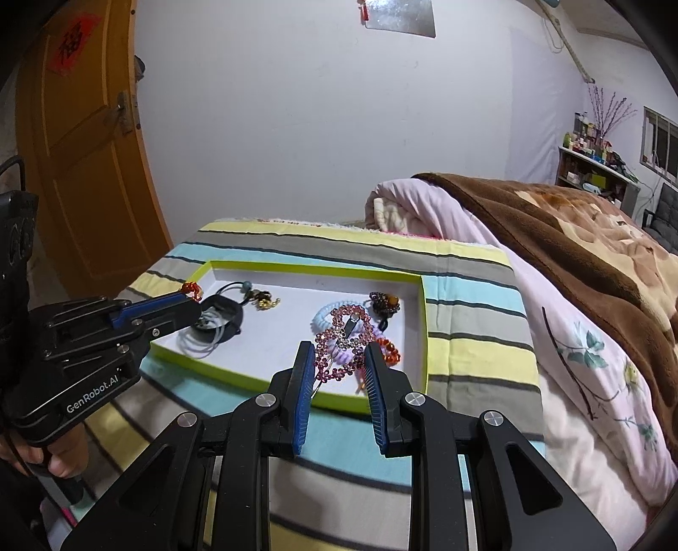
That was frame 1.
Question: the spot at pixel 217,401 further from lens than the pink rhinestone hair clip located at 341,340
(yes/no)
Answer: Yes

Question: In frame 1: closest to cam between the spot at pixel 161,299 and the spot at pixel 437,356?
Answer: The spot at pixel 161,299

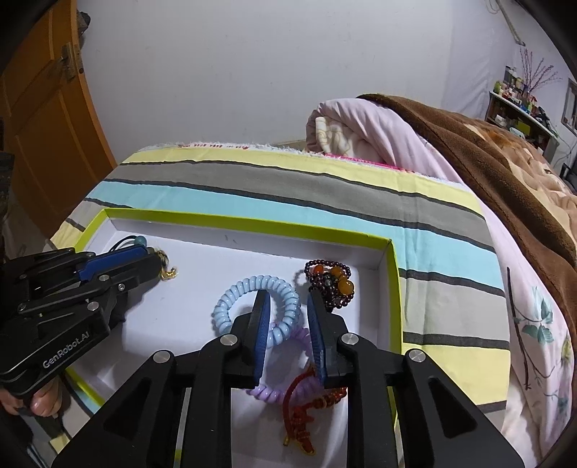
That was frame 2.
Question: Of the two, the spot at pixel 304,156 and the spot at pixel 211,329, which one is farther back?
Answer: The spot at pixel 304,156

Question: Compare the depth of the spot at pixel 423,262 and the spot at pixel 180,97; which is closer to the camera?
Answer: The spot at pixel 423,262

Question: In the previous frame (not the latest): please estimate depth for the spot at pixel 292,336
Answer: 25.7 cm

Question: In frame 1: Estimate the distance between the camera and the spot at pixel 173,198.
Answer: 112.7 cm

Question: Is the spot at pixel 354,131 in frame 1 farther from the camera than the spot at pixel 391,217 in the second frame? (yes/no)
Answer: Yes

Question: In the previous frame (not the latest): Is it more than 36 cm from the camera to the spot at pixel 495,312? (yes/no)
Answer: No

